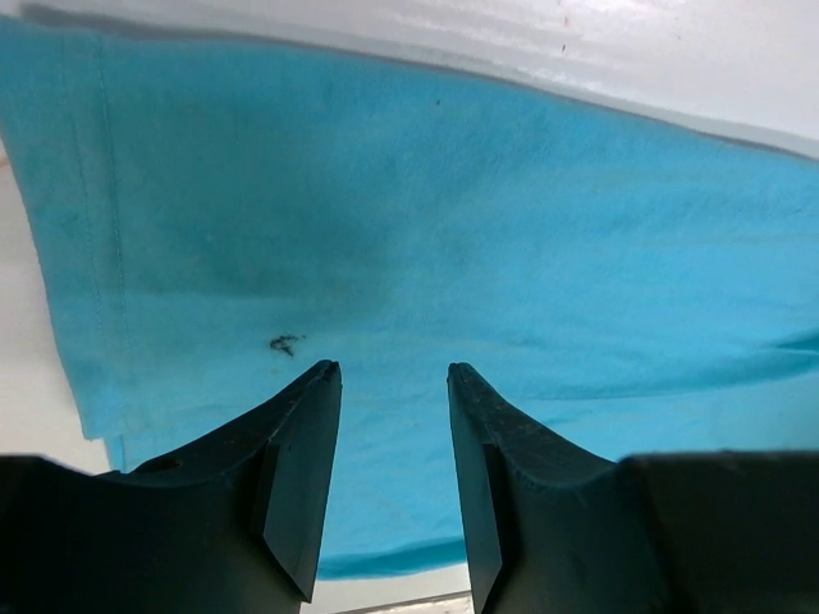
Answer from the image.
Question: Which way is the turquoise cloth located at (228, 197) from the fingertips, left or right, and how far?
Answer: Left 44mm

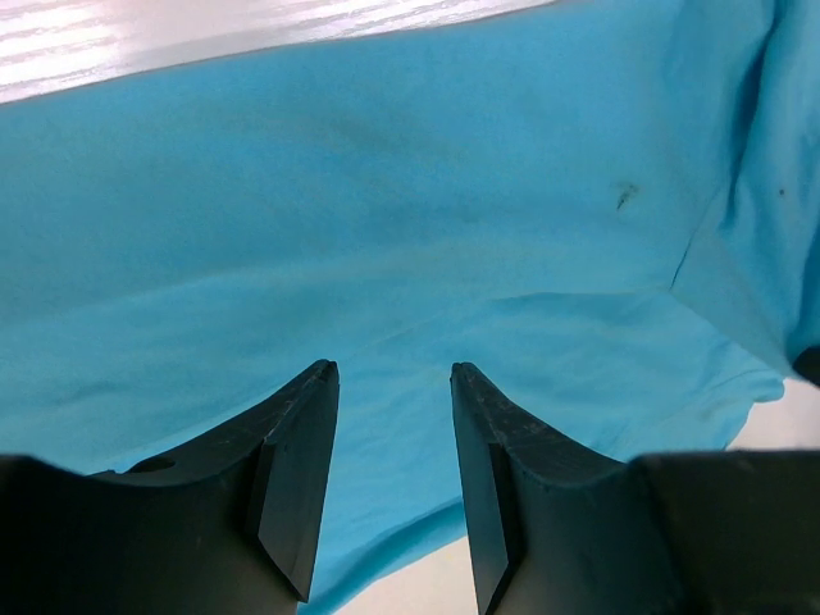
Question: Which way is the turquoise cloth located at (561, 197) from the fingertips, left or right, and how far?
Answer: Right 70mm

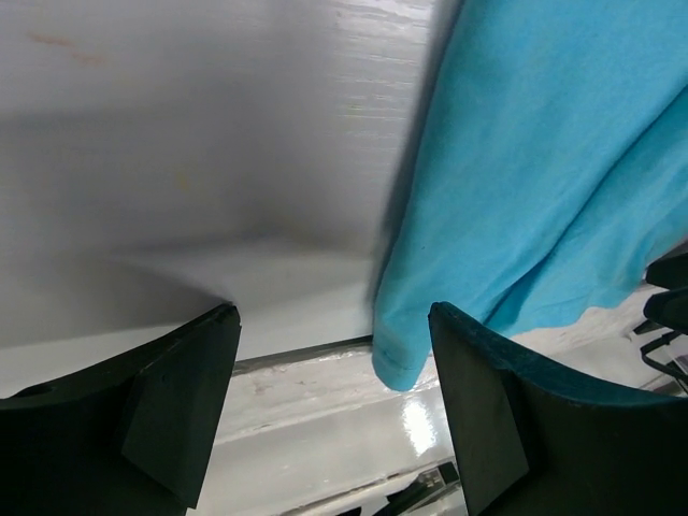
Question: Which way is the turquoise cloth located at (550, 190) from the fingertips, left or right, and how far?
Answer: Right 81mm

